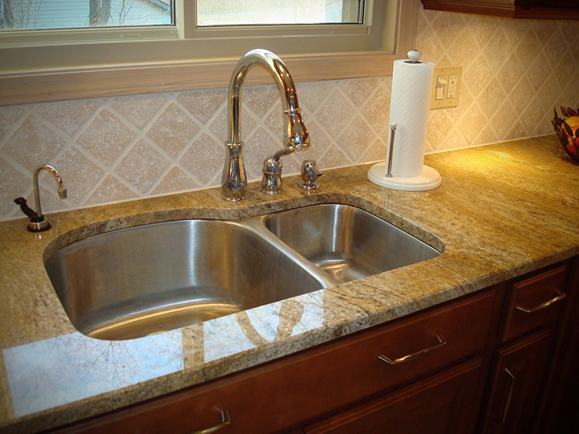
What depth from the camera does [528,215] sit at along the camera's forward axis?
130 centimetres

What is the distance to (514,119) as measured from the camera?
6.38ft

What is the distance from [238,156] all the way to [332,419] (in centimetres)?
63

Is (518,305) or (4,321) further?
(518,305)

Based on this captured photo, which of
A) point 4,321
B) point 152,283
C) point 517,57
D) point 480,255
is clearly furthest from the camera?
point 517,57

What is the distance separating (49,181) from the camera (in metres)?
1.22

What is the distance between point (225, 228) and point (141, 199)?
221 millimetres

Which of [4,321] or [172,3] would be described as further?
[172,3]

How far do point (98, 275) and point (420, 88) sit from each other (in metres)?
0.89

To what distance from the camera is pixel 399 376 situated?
101cm

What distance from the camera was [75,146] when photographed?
1.22 metres

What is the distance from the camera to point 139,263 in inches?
49.9

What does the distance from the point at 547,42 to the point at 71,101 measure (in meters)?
1.59

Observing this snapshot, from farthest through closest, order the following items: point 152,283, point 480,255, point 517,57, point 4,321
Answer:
point 517,57 → point 152,283 → point 480,255 → point 4,321

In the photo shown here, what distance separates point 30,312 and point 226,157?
0.58 metres

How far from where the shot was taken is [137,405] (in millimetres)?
754

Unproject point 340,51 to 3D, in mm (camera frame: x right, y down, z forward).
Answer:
(142, -463, 1545)

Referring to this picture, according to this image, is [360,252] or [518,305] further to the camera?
[360,252]

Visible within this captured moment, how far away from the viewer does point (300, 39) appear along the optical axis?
1477mm

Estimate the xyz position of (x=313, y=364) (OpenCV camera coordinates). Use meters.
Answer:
(0.04, 0.24, 0.89)

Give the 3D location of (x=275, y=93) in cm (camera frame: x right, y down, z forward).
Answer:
(-4, -32, 141)

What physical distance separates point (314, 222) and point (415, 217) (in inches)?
10.3

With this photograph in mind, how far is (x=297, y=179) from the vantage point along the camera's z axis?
4.89ft
